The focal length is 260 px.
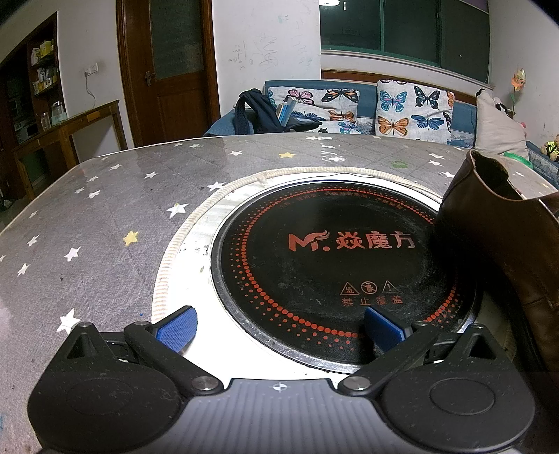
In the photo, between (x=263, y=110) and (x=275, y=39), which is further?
(x=275, y=39)

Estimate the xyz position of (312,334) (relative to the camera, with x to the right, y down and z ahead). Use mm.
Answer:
(19, 52, 147)

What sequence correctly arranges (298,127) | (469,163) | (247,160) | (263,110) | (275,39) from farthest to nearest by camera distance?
(275,39), (298,127), (263,110), (247,160), (469,163)

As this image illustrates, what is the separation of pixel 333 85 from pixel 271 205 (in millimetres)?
1616

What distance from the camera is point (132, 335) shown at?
0.262 feet

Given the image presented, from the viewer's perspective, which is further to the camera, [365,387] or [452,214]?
[452,214]

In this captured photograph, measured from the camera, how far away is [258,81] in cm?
161.8

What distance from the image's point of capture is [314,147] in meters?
0.39

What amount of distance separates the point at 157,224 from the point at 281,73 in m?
1.82

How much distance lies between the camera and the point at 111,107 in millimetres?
1568

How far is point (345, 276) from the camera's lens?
0.18 m

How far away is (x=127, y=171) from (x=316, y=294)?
0.38m

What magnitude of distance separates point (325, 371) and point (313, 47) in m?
1.98

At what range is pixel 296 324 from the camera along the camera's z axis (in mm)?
153

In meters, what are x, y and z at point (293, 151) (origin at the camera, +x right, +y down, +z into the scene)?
(0.019, -0.144, 0.377)

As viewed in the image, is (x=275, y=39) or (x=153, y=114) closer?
(x=275, y=39)

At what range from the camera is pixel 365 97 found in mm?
1479

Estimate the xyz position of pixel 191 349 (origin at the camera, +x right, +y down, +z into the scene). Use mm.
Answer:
(-53, 61, 138)

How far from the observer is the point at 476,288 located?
162 millimetres

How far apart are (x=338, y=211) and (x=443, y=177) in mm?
199

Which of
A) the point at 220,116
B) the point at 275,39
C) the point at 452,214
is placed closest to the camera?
the point at 452,214

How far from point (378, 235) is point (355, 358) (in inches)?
4.78

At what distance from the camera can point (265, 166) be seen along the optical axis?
0.34 metres
